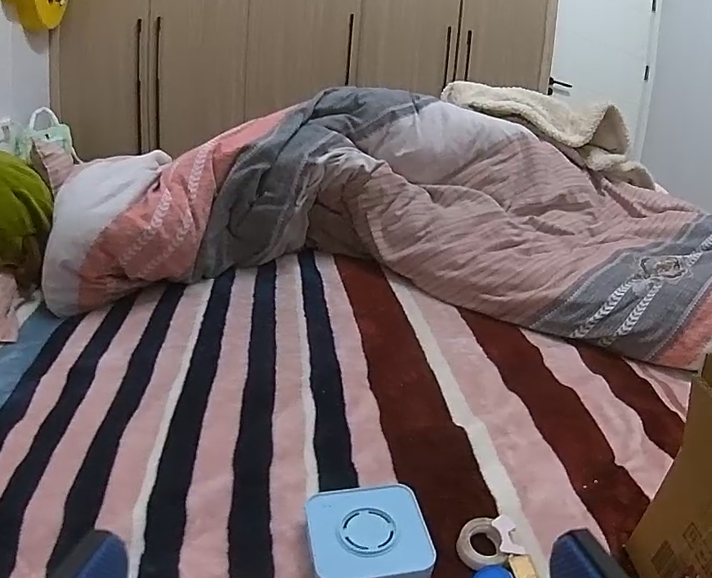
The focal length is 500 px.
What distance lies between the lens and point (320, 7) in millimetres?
1832

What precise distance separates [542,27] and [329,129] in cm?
173.5

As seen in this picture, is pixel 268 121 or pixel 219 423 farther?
pixel 268 121

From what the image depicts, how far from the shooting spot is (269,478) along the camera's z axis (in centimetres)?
38.3

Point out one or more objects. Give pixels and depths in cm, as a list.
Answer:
- bed (195, 455): 40.0 cm

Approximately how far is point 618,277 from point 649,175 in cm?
62.2

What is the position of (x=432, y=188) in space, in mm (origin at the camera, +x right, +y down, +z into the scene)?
(129, -172, 833)

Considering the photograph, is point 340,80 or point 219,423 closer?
point 219,423

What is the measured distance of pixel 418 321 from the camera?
680 millimetres

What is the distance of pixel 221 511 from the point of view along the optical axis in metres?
0.346

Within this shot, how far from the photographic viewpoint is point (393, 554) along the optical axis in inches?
11.37

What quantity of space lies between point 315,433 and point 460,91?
0.851 metres

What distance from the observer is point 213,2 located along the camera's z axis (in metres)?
1.759

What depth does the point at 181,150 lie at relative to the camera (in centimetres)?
199.9

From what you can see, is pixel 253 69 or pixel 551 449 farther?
pixel 253 69

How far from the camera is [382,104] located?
2.754 ft

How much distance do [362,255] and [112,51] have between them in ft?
5.428

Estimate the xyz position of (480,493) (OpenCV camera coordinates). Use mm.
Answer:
(103, 163, 374)
